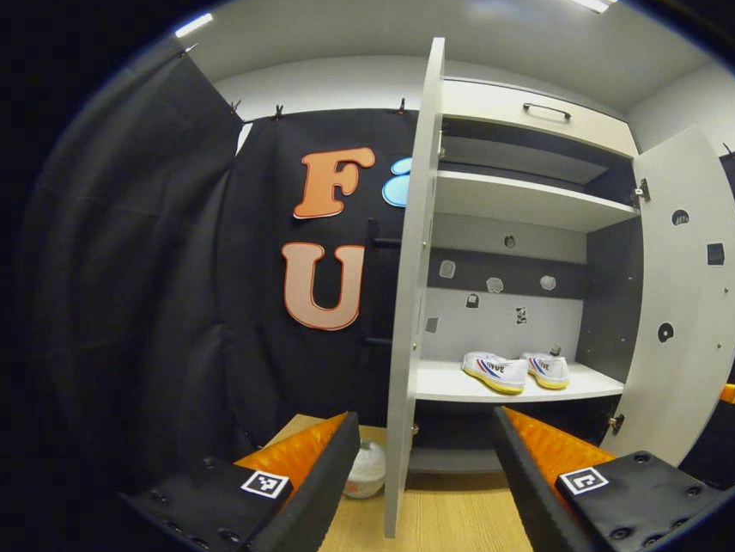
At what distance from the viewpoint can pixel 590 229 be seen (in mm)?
584

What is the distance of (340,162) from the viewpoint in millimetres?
977

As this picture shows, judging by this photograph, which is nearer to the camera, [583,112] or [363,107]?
[583,112]

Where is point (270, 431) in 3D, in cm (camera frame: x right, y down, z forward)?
(-44.3, 70.3, 92.2)

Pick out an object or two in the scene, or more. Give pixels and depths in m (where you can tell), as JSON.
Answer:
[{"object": "drawer", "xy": [535, 119], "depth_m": 0.413}, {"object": "shoe cabinet", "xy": [525, 201], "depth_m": 0.507}, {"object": "wooden floor", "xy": [441, 539]}]

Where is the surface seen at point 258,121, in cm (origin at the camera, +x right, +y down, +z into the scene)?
(-54.4, -79.1, 100.5)

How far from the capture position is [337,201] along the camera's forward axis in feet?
3.100

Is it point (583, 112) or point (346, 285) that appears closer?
point (583, 112)

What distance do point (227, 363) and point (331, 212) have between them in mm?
716

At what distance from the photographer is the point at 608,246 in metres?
0.510

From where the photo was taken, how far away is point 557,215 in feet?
1.799

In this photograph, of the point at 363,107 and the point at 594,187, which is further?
the point at 363,107

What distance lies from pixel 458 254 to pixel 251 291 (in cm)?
72.5

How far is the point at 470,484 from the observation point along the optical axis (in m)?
0.438

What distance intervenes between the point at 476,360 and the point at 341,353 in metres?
0.499

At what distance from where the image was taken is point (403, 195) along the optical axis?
91.0 cm

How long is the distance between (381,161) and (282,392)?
3.478 ft

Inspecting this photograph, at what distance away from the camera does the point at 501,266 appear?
69.5cm
